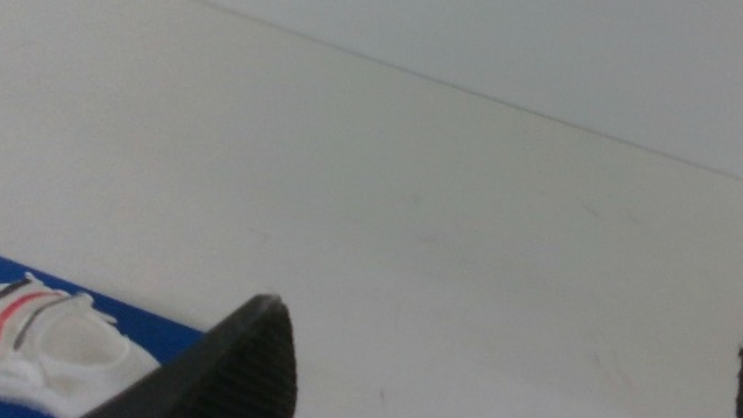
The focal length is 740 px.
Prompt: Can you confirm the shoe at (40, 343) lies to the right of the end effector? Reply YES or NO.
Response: NO

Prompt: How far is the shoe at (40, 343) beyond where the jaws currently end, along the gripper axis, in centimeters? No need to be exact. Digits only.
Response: 20

